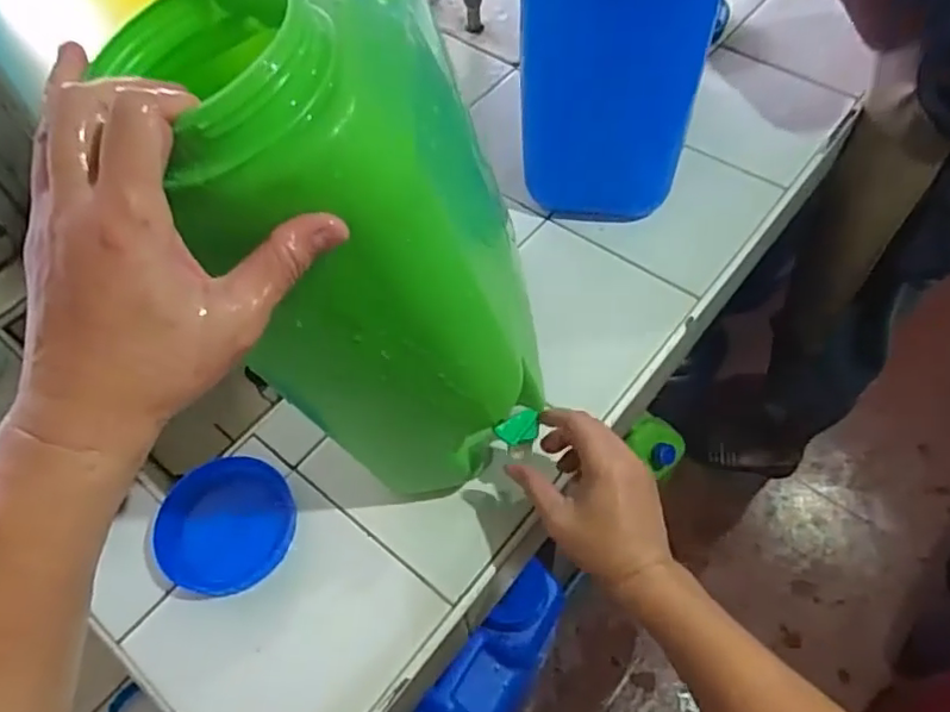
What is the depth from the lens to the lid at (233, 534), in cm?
61.9
